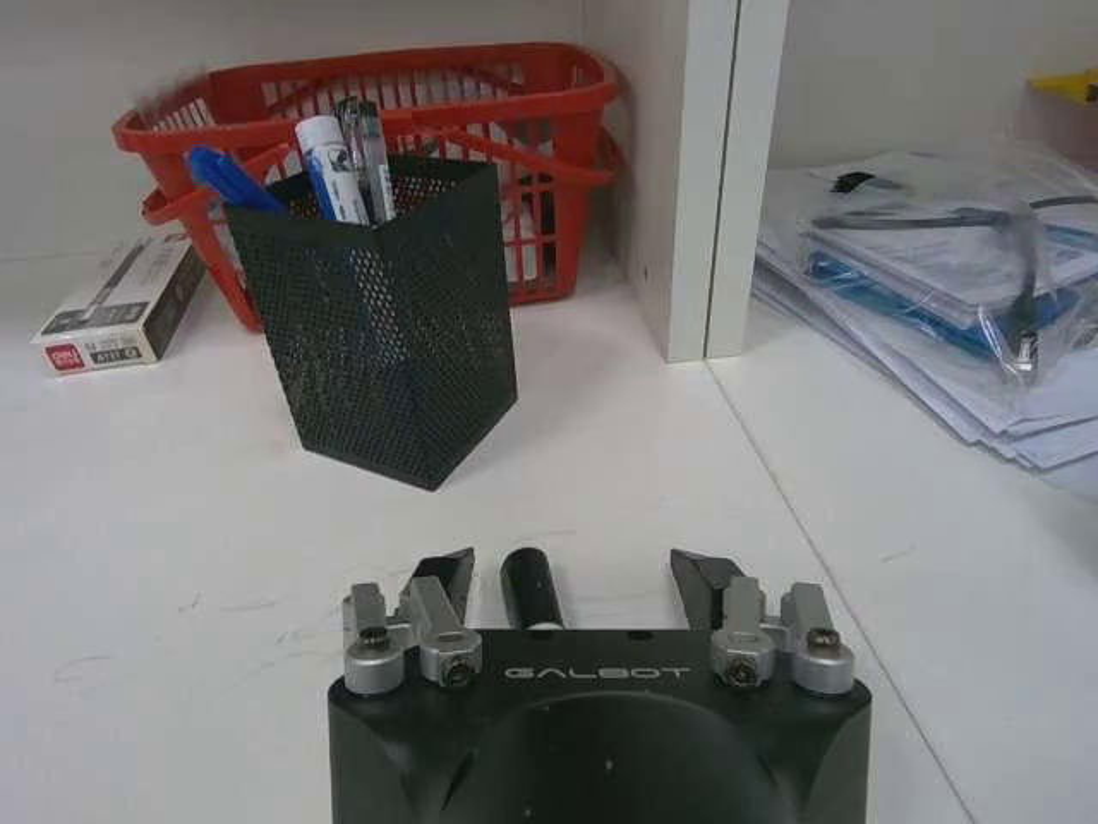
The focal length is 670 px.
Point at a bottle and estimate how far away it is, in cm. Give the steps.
Pixel: (321, 145)
Endpoints: (313, 179), (352, 166)
Apparent span = √((352 - 313)² + (179 - 166)²) = 41 px
Physical span ≈ 1.5 cm
Distance from the camera = focal length × physical span / apparent span = 670 × 1.5 / 41 = 24.5 cm
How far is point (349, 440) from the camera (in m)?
0.267
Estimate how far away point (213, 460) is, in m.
0.284
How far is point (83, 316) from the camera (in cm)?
35.4
